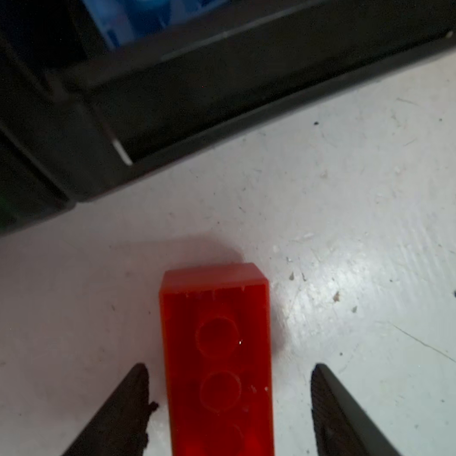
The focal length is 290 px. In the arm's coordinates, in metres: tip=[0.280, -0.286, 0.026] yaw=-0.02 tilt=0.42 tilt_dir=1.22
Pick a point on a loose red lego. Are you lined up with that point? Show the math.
Loose red lego: pixel (217, 377)
Where the gripper would land: (225, 386)
Gap right in the image ≈ -0.003 m
Gap up in the image ≈ 0.006 m
Image right, in the arm's axes = (cos(yaw), sin(yaw)) = (cos(-0.02), sin(-0.02)) = (1.000, -0.020)
Image up, in the arm's axes = (-sin(yaw), cos(yaw)) = (0.020, 1.000)
Move = gap right * image right + gap up * image up = -0.003 * (1.000, -0.020) + 0.006 * (0.020, 1.000) = (-0.003, 0.006) m
Target = tip + move = (0.280, -0.286) + (-0.003, 0.006) = (0.277, -0.280) m
Length of the move = sqrt((-0.003)^2 + 0.006^2) = 0.007 m
Lined up (within 0.02 m)? 0.007 < 0.02, so yes
